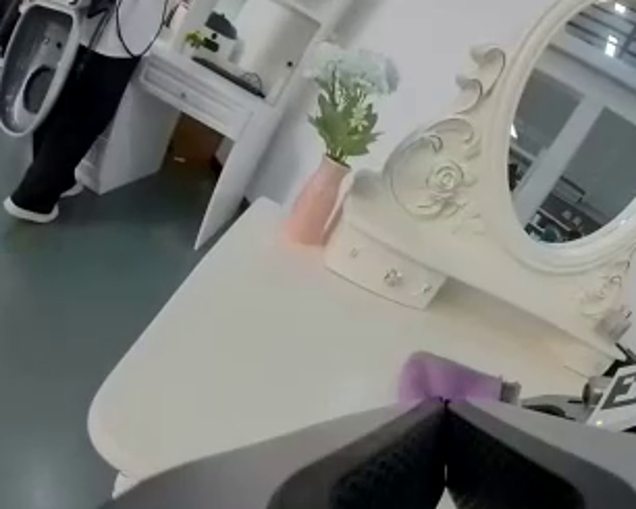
the depth at the cloth at 452,379?
=> Approx. 0.265 m.
At what distance from the camera does the point at 593,144 appear?
=> Approx. 2.170 m.
Looking at this photo, is the point at 472,181 or the point at 585,179 farther from where the picture was taken?
=> The point at 585,179.
What distance is there between the cloth at 452,379 and the point at 539,387?
=> Approx. 0.294 m.
